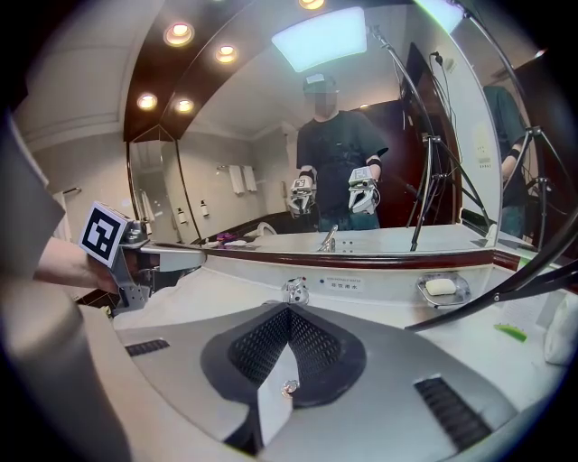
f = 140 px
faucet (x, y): (294,291)
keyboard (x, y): not in the image
